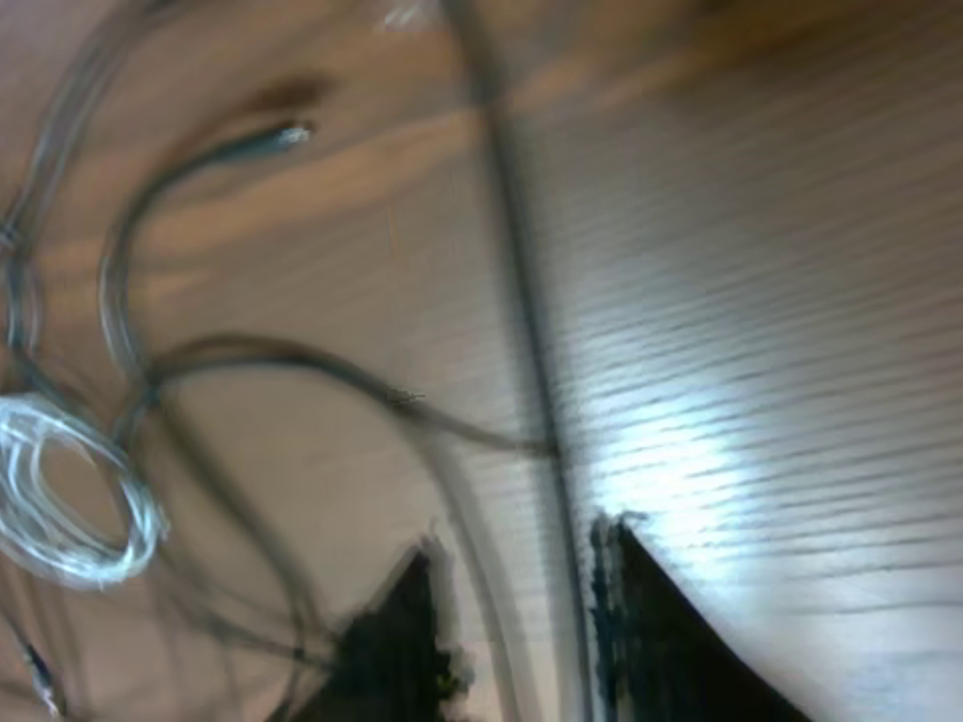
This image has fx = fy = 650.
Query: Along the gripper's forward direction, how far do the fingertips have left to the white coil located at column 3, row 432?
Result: ~0.190m
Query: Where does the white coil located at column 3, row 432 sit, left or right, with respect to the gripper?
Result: left
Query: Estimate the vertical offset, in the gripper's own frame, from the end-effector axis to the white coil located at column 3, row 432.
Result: down 0.088m
